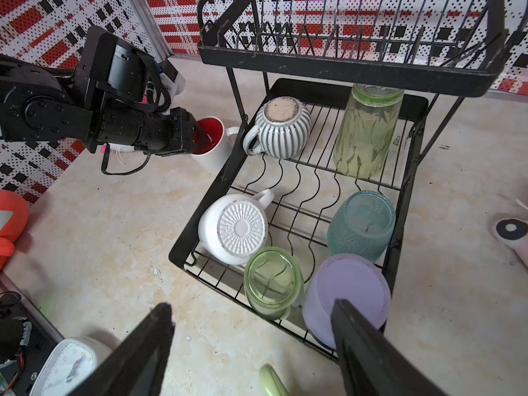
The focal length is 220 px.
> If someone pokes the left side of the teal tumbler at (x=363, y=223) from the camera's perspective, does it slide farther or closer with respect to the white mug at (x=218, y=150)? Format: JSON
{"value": "farther"}
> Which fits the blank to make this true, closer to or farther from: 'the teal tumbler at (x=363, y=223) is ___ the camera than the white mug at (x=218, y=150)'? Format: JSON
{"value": "closer to"}
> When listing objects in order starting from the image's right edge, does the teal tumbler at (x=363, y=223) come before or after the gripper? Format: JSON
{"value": "before"}
